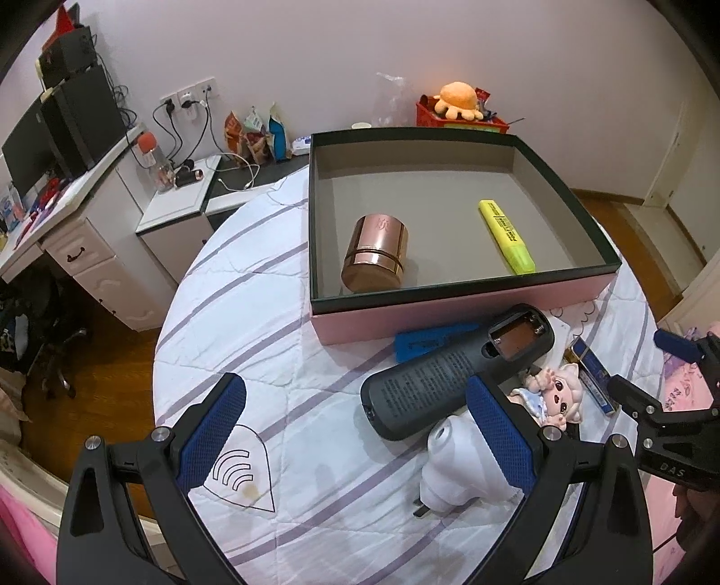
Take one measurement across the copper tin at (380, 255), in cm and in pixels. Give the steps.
Physical size ≈ 4.1 cm
Endpoints: (347, 250), (402, 259)
Apparent size = √((402 - 347)² + (259 - 250)²) = 56 px
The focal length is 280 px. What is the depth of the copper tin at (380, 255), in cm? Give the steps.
Distance = focal length × physical size / apparent size = 280 × 4.1 / 56 = 20.5 cm
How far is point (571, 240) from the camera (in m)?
0.24
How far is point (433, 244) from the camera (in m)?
0.26
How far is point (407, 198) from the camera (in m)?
0.29
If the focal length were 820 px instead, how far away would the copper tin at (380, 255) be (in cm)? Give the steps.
Distance = focal length × physical size / apparent size = 820 × 4.1 / 56 = 60.0 cm
